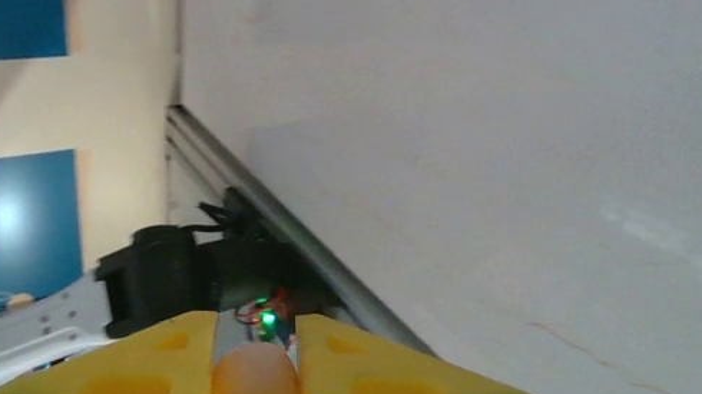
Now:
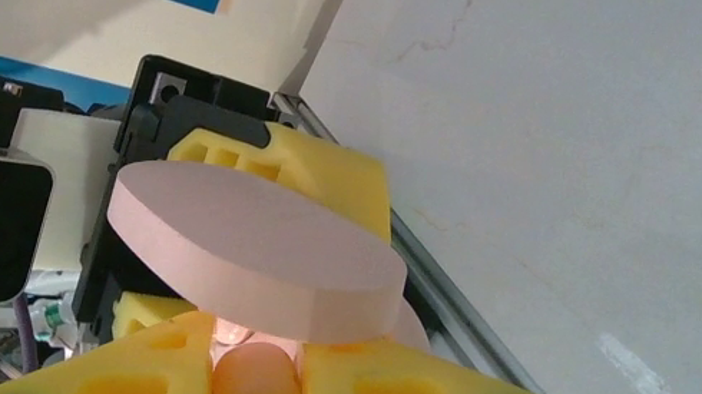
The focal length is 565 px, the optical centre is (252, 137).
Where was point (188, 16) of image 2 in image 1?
[44, 66]
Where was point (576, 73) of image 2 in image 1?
[358, 8]
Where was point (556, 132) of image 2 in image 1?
[361, 74]
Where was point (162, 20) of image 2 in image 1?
[20, 80]
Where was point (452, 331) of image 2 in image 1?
[348, 302]
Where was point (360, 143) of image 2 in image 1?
[236, 135]
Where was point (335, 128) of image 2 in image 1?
[216, 126]
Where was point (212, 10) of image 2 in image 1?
[66, 52]
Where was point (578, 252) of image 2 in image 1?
[410, 192]
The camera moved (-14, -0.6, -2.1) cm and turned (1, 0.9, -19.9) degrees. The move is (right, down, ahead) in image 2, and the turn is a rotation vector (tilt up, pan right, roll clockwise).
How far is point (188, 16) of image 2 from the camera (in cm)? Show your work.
Same point in image 1: (44, 66)
Lens distortion: small
Corrected for the turn = (44, 66) rotated by (-1, -0.9, 19.9) degrees = (70, 7)
Shift in x = 70 - 188 = -118 px
Pixels from centre = 70 - 252 = -182 px
Depth = (focal length * move right - pixels from centre * move ahead) / shift = (565 * (-14) - (-182) * (-2.1)) / (-118) = (-7910 - 382.2) / (-118) = -8292.2 / (-118) = 70.3 cm
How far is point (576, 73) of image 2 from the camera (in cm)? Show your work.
Same point in image 1: (358, 8)
Lens distortion: small
Corrected for the turn = (358, 8) rotated by (-1, -0.9, 19.9) degrees = (384, 60)
Shift in x = 384 - 576 = -192 px
Pixels from centre = 384 - 252 = 132 px
Depth = (focal length * move right - pixels from centre * move ahead) / shift = (565 * (-14) - 132 * (-2.1)) / (-192) = (-7910 - (-277.2)) / (-192) = -7632.8 / (-192) = 39.8 cm
